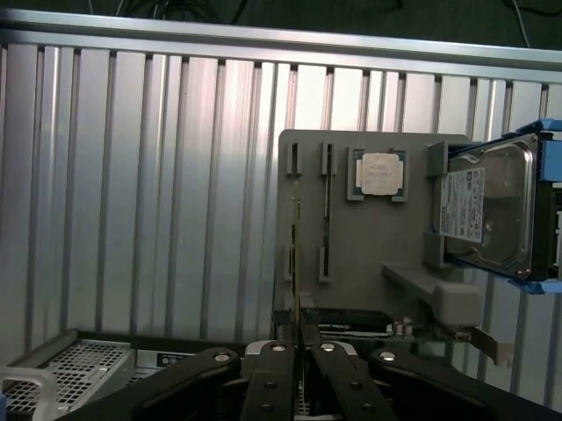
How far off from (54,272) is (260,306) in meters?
0.233

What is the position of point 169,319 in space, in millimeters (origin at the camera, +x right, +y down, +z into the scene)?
(-124, 117, 385)

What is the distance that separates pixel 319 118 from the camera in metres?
0.380

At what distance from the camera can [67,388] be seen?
290mm

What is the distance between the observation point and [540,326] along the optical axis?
0.390 meters

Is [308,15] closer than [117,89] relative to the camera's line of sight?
No

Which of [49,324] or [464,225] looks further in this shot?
[49,324]

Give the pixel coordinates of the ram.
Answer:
(297,263)

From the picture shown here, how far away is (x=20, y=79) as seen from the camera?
0.380 meters

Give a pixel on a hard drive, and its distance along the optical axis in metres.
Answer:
(487, 211), 0.271 metres

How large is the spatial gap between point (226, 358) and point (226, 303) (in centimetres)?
29.5

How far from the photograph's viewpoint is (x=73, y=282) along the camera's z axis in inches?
15.12

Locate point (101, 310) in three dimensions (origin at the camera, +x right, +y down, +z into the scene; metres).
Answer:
(-0.200, 0.107, 0.385)

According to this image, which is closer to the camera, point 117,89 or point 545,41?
point 117,89

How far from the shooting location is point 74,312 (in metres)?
0.385

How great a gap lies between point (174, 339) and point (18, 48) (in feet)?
1.193

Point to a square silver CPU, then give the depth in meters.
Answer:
(380,172), 0.360 meters

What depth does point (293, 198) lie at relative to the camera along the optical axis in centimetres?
36.8

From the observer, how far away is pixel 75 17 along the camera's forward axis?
1.227 ft

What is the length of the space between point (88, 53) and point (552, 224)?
0.462 metres
